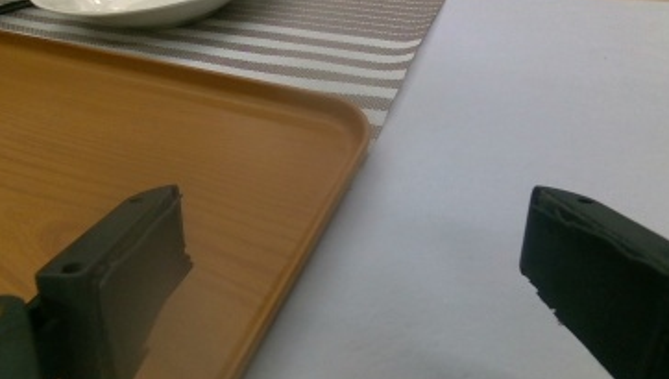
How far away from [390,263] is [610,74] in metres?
0.198

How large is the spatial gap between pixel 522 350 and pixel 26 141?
25.7 cm

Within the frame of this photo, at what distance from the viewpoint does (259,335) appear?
0.131m

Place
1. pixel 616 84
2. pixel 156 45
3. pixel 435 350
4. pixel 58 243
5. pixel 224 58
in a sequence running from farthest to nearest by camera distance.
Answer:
pixel 156 45, pixel 224 58, pixel 616 84, pixel 58 243, pixel 435 350

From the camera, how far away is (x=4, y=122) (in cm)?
22.5

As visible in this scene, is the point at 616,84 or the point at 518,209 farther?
the point at 616,84

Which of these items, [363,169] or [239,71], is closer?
[363,169]

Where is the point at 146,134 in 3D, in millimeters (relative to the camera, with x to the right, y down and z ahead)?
(-103, -30, 214)

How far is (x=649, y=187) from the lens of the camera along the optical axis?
18.6 cm

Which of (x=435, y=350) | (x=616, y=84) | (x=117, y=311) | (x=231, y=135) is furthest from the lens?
(x=616, y=84)

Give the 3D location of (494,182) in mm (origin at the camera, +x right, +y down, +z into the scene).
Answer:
(74, -4, 191)

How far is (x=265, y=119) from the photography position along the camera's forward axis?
0.220 m

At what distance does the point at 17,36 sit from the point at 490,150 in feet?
1.139

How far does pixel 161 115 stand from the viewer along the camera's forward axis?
0.225 m

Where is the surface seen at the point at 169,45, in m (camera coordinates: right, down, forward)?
(-0.126, -0.110, 0.296)

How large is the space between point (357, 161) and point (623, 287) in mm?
123

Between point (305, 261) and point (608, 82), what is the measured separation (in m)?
0.214

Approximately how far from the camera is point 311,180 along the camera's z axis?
188 mm

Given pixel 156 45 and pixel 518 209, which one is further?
pixel 156 45

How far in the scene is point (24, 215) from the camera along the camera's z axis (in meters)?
0.174

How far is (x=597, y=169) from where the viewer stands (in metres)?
0.195

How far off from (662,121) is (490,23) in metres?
0.136

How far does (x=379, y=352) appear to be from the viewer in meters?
0.138
